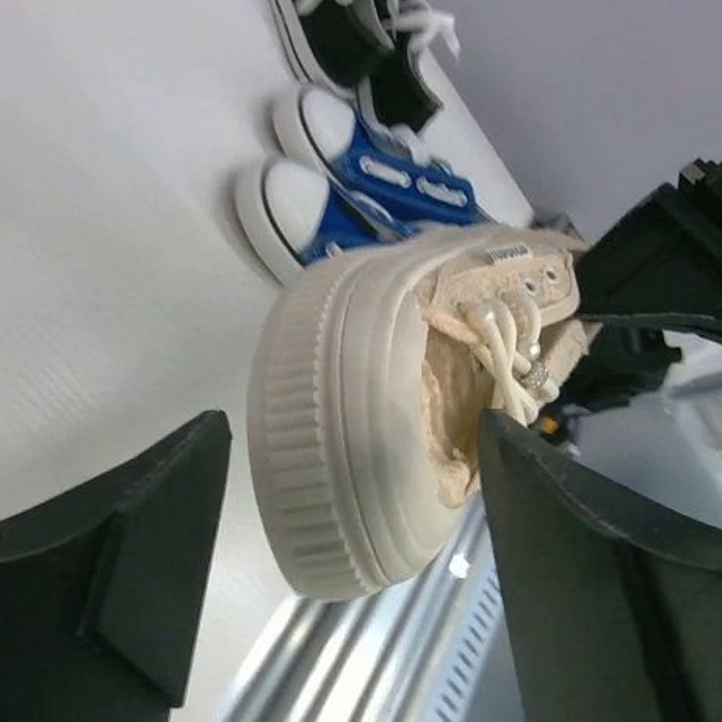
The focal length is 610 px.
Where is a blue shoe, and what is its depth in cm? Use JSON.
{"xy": [386, 165], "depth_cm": 47.9}
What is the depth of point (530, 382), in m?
0.235
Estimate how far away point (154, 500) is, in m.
0.097
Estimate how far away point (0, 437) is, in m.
0.295
